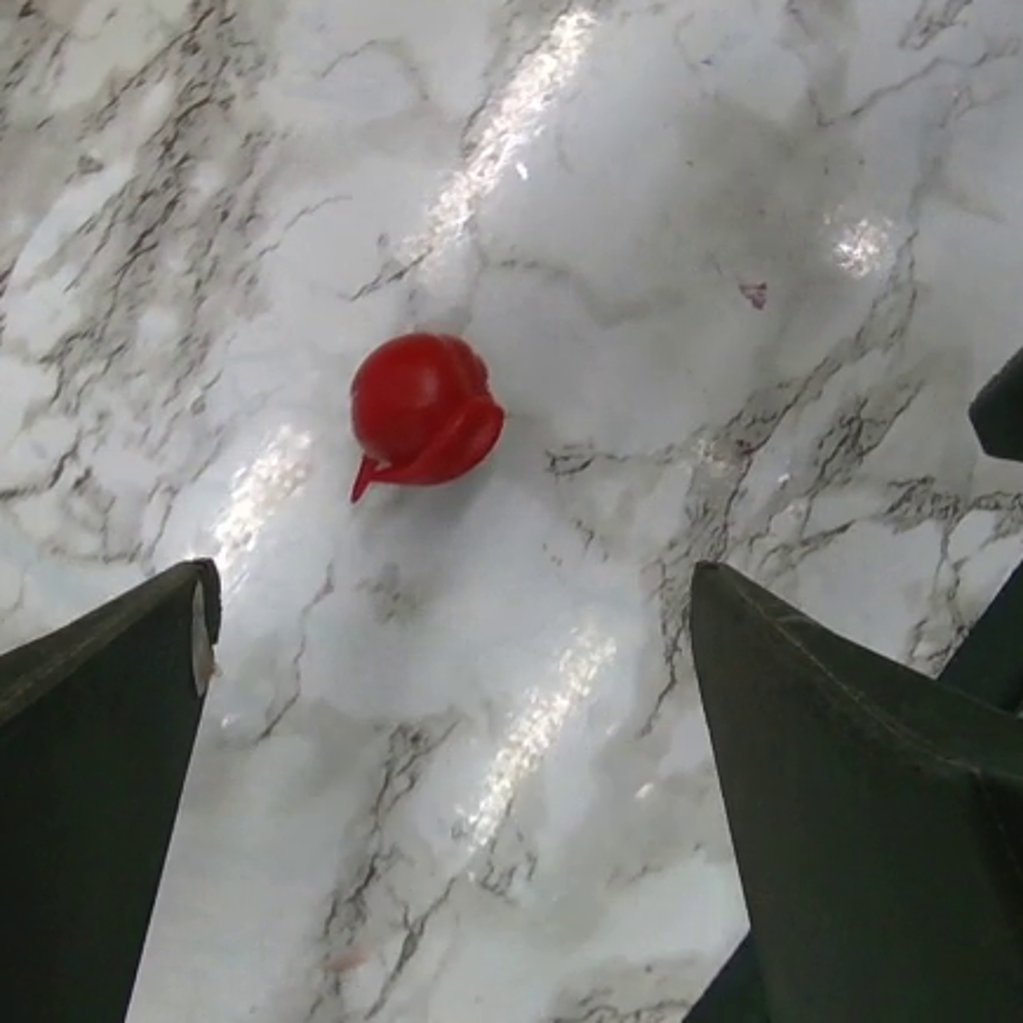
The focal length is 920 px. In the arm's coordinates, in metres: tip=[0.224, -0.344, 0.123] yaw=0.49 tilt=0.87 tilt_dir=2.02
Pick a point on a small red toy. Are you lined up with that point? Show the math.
Small red toy: pixel (429, 422)
Going straight down, the gripper lands at: (450, 534)
Offset right in the picture ~ -0.004 m
Offset up in the picture ~ 0.028 m
Picture right, in the arm's axes = (cos(yaw), sin(yaw)) = (cos(0.49), sin(0.49)) = (0.882, 0.471)
Picture up, in the arm's axes = (-sin(yaw), cos(yaw)) = (-0.471, 0.882)
Move = offset right * picture right + offset up * picture up = -0.004 * (0.882, 0.471) + 0.028 * (-0.471, 0.882) = (-0.017, 0.023) m
Goal = tip + move = (0.224, -0.344) + (-0.017, 0.023) = (0.207, -0.321) m
Length of the move = sqrt((-0.017)**2 + 0.023**2) = 0.029 m
Lined up (within 0.02 m)? 0.029 >= 0.02, so no
